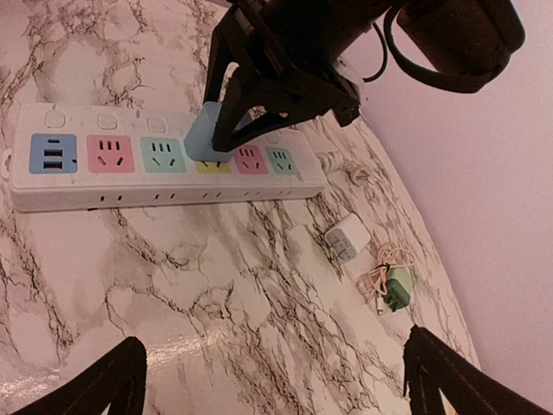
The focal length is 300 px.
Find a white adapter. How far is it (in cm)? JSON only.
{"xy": [348, 237], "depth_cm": 31.0}
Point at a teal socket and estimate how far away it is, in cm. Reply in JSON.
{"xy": [162, 153], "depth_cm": 21.6}
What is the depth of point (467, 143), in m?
0.473
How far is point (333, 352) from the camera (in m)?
0.254
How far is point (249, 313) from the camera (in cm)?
22.7
